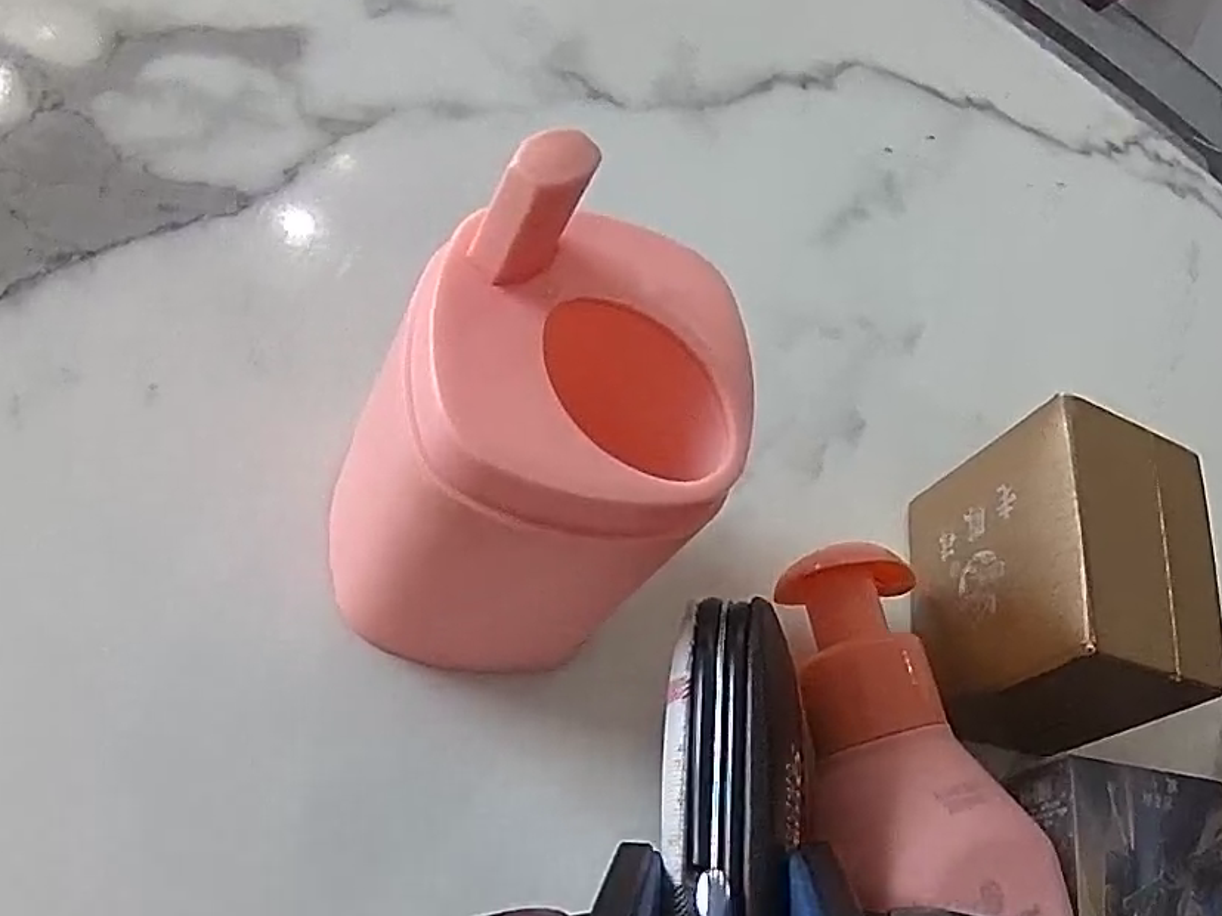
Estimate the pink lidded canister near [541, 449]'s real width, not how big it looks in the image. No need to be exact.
About 5 centimeters
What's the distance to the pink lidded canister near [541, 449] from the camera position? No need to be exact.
About 14 centimeters
